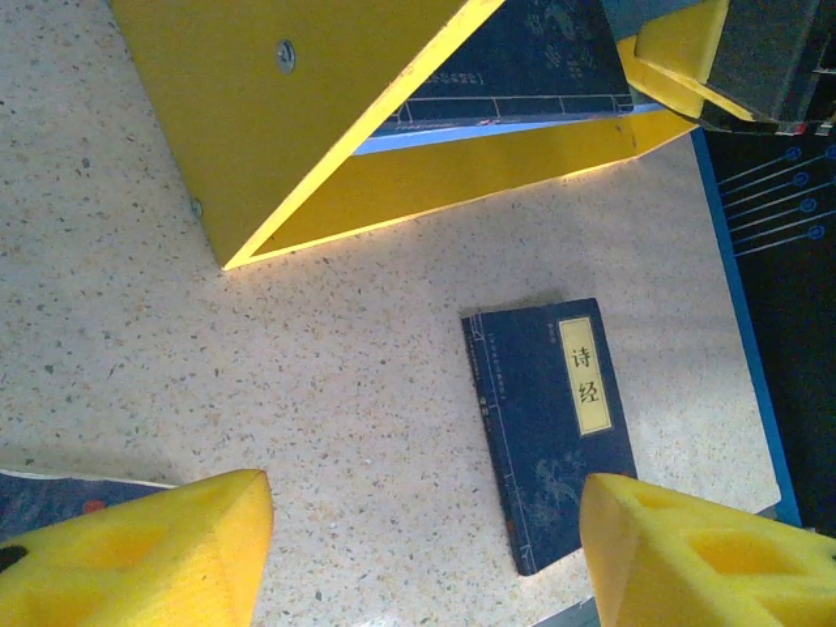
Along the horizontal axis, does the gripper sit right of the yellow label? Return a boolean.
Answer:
false
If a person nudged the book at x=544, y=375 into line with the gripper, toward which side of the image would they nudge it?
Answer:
left
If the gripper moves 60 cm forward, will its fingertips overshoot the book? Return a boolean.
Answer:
true
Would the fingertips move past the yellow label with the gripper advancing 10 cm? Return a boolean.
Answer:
false
